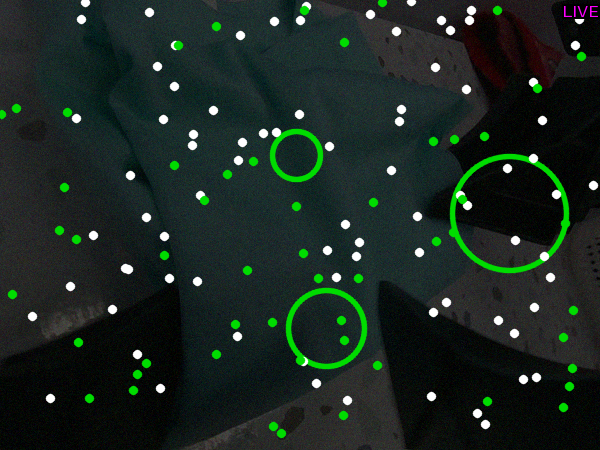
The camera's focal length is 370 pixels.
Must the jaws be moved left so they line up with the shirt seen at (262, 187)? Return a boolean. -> True
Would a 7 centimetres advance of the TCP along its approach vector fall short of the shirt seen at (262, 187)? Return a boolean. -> False
